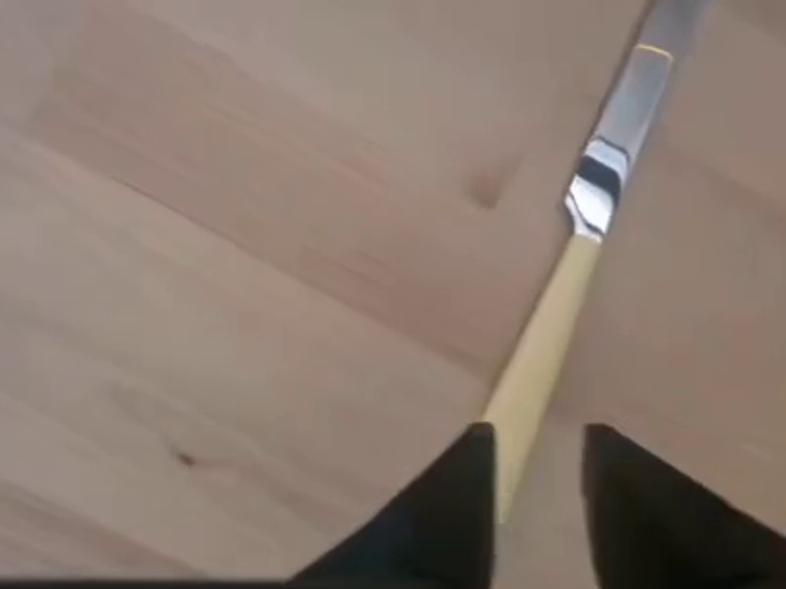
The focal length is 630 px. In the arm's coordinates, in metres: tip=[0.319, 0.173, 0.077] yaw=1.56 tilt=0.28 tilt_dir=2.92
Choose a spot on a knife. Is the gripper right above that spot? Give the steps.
Knife: pixel (523, 393)
Spot straight below the gripper: (499, 386)
Offset right in the picture ≈ 0.007 m
Offset up in the picture ≈ -0.002 m
Picture right, in the arm's axes = (cos(yaw), sin(yaw)) = (cos(1.56), sin(1.56)) = (0.011, 1.000)
Picture up, in the arm's axes = (-sin(yaw), cos(yaw)) = (-1.000, 0.011)
Move = offset right × picture right + offset up × picture up = 0.007 × (0.011, 1.000) + (-0.002) × (-1.000, 0.011) = (0.002, 0.007) m
New position = tip + move = (0.319, 0.173) + (0.002, 0.007) = (0.321, 0.180) m
Distance to move = √(0.002² + 0.007²) = 0.007 m
Lined up (within 0.02 m)? 0.007 < 0.02, so yes
